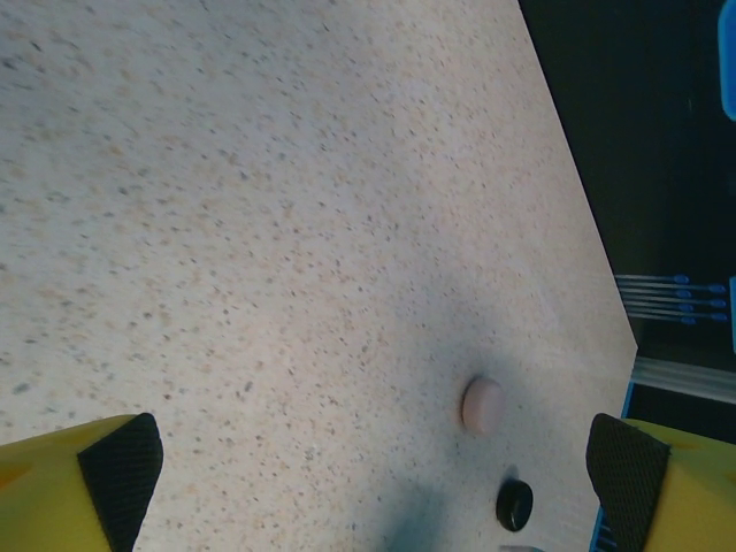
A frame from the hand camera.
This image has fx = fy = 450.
Q1. Estimate depth: the surface at <339, 330>.
A1. About 27.3 centimetres from the camera.

Q2. Can you tell if the surface at <595, 267> is more than 40 centimetres away from the camera? Write 1 for yes and 0 for no.
A2. 1

Q3. Judging by depth only, is the surface at <675, 176> nearer to the viewer than the surface at <439, 211>? Write 1 for yes and 0 for no.
A3. 0

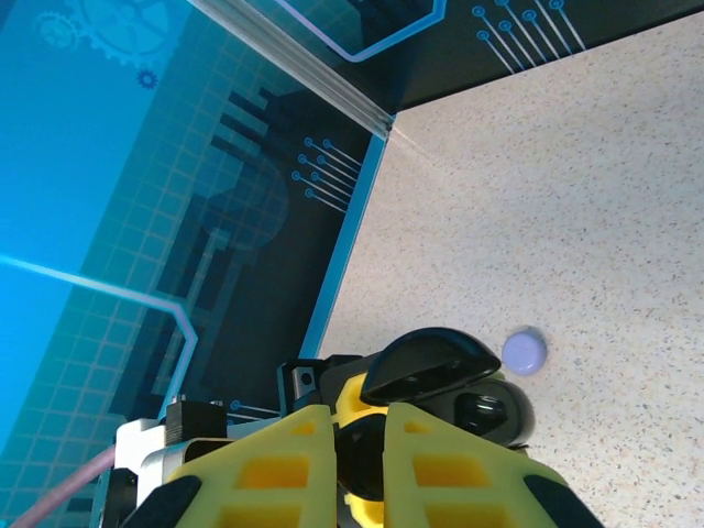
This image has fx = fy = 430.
Q4. Estimate depth: the surface at <111, 48>.
A4. About 64.5 centimetres from the camera.

Q5. Can you tell if the surface at <103, 328> is more than 30 centimetres away from the camera? Write 1 for yes and 0 for no.
A5. 1

Q6. Judging by depth only, is the surface at <578, 249> nearer to the viewer than the surface at <304, 491>? Write 1 for yes and 0 for no.
A6. 0

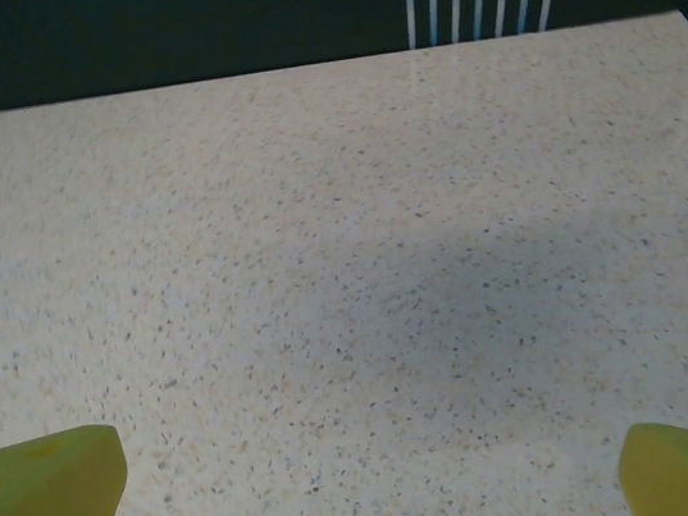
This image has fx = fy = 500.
Q7. Estimate depth: the surface at <629, 132>.
A7. About 34.1 centimetres from the camera.

Q8. Can you tell if the surface at <657, 242> is more than 19 centimetres away from the camera? Write 1 for yes and 0 for no.
A8. 1

Q9. Judging by depth only, is the surface at <55, 307> nearer to the viewer than the surface at <63, 160>? Write 1 for yes and 0 for no.
A9. 1

